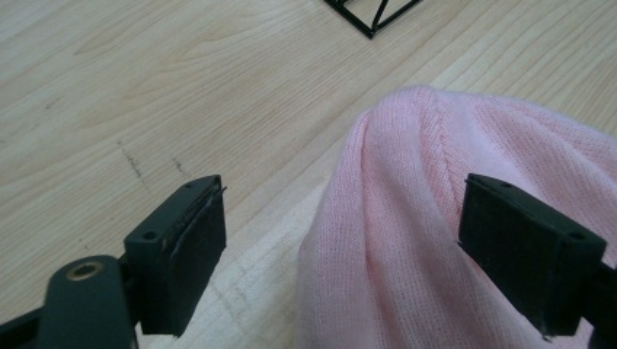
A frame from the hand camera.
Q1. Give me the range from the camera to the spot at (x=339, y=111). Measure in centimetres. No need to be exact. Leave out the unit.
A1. 19

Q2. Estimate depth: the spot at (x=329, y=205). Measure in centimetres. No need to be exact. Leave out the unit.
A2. 16

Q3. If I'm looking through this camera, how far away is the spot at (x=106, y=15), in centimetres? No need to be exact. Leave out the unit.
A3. 22

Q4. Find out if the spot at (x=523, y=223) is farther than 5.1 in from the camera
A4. No

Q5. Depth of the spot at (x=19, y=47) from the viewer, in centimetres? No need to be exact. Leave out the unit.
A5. 22

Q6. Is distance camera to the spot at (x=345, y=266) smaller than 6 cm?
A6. No

